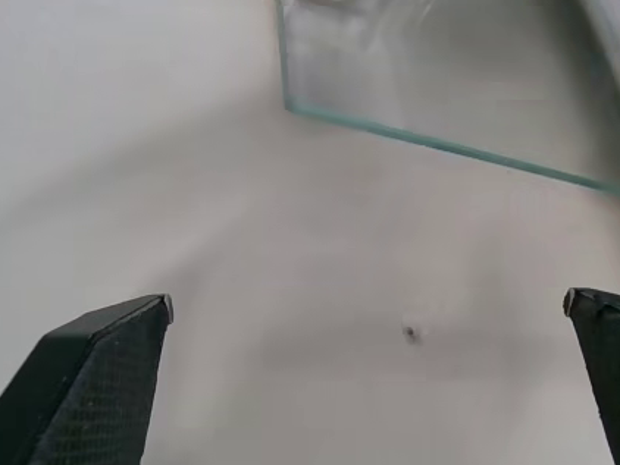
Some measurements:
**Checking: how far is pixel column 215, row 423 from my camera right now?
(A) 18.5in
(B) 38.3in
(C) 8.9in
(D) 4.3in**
D

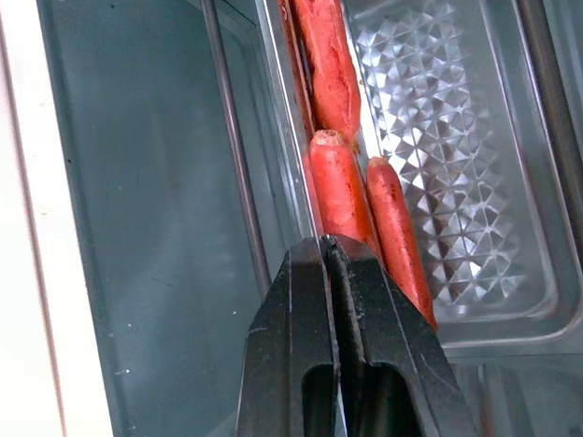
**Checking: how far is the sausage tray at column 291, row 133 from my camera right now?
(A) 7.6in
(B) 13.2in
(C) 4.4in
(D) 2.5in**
C

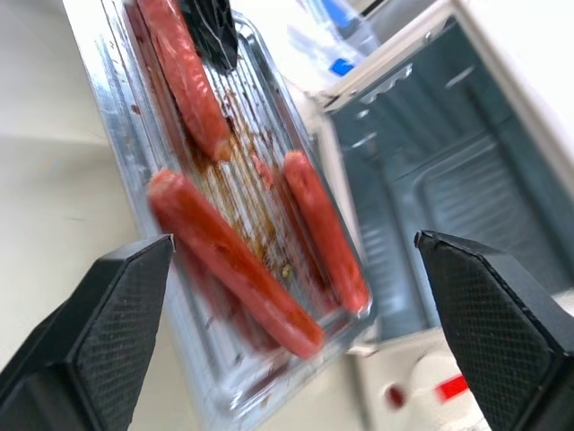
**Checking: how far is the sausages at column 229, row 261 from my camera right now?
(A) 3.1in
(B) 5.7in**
B

